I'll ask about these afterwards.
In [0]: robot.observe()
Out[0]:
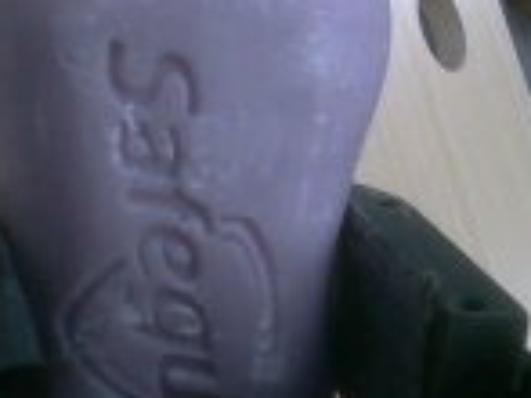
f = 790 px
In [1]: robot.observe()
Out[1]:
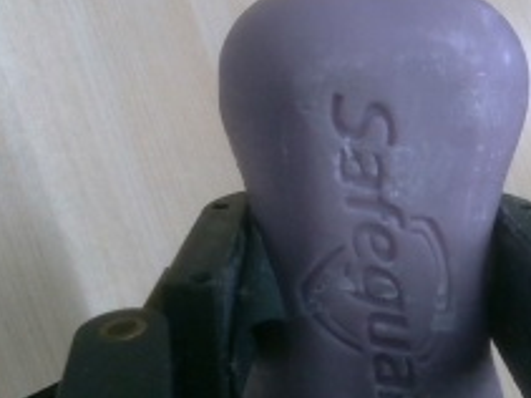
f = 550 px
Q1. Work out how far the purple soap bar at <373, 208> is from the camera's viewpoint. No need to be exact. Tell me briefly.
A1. 7 centimeters from the camera.

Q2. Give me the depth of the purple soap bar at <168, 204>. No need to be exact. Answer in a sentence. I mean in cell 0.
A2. I'd say 7 centimeters.

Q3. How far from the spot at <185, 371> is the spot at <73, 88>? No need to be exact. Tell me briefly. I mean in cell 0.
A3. About 3 centimeters, straight-line.

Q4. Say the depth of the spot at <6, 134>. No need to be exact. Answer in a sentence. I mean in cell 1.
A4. The spot at <6, 134> sits about 17 centimeters away.

